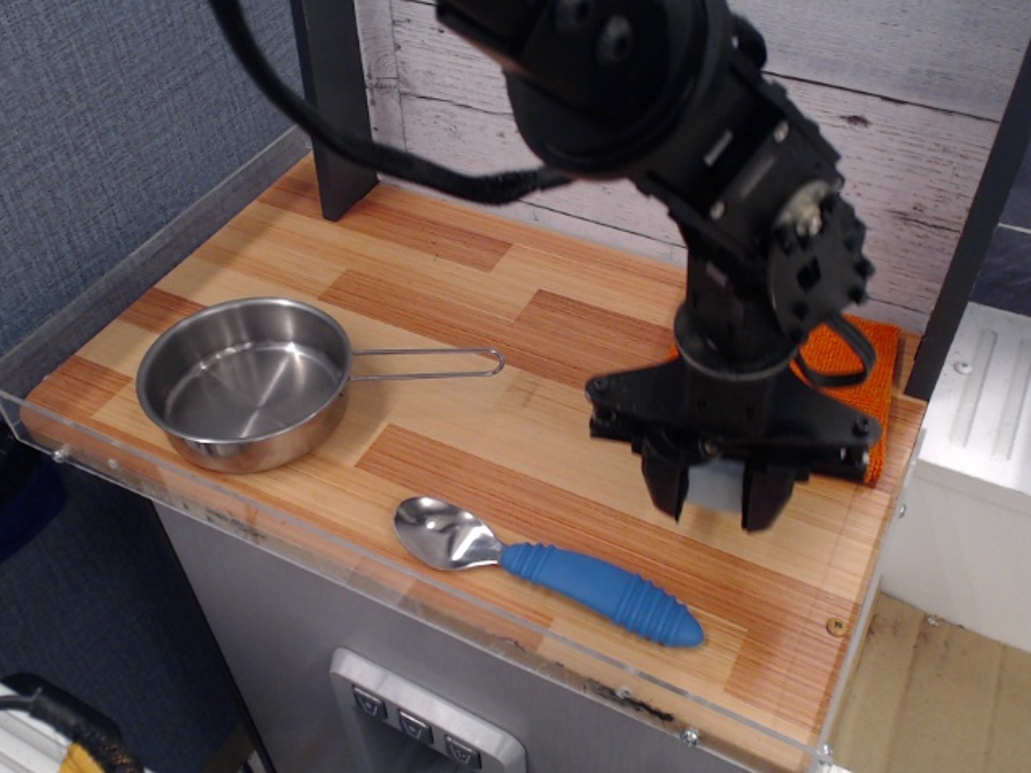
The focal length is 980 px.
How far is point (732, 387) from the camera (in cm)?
32.0
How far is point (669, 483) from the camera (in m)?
0.376
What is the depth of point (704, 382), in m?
0.322
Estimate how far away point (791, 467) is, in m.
0.348
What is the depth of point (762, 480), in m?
0.356
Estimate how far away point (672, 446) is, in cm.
36.2
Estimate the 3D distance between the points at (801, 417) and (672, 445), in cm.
4.8
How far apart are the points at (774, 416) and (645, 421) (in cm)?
4.9
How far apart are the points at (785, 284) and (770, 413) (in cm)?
9.3
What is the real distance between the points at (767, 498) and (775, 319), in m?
0.098
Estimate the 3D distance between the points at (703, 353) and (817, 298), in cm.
4.1
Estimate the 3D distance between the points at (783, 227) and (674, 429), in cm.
13.3
